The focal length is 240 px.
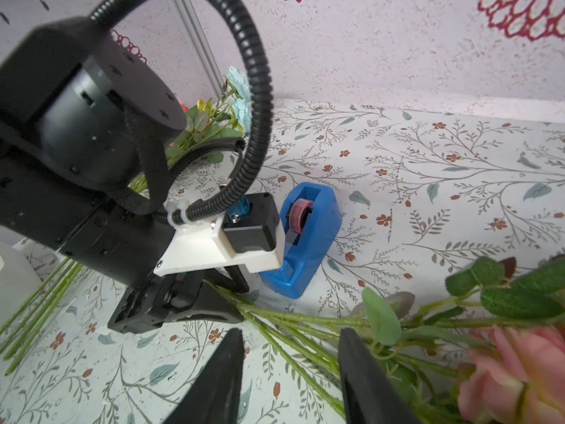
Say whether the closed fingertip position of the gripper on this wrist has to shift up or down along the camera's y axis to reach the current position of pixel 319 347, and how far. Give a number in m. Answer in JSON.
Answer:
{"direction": "down", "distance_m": 0.061}

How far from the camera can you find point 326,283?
25.0cm

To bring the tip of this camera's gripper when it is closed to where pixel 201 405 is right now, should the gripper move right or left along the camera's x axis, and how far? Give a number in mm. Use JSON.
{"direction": "left", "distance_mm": 25}

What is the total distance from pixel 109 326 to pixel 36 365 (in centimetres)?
21.0

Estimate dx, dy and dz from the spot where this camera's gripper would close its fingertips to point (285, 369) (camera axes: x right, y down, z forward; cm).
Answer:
(-0.1, 8.0, 11.5)

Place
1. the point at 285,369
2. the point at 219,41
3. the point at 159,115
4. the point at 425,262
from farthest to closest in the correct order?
1. the point at 219,41
2. the point at 425,262
3. the point at 285,369
4. the point at 159,115

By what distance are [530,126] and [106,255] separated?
48.4 cm

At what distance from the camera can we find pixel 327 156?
38.9 cm

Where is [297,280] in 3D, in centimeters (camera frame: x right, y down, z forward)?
(1.6, 6.4, 23.8)

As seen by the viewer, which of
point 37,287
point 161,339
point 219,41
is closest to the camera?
point 161,339

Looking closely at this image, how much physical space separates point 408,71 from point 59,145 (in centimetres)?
47.7

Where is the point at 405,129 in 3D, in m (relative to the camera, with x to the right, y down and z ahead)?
(0.199, -0.124, 0.371)

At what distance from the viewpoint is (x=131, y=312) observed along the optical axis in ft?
0.594

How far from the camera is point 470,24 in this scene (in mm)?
314

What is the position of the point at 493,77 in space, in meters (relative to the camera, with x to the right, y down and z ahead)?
(0.312, -0.184, 0.333)

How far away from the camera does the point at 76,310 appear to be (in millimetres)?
337

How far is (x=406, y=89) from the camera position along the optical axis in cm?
42.1

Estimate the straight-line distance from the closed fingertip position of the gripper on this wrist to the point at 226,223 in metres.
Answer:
0.081

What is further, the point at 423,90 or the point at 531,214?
the point at 423,90

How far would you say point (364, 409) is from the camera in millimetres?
66

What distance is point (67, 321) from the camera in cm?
32.9

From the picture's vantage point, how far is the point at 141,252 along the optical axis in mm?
176

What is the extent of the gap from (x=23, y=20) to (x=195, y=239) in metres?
0.650

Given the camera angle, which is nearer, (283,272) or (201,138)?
(283,272)

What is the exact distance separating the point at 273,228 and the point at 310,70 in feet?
1.602

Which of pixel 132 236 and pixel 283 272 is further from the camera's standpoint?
pixel 283 272
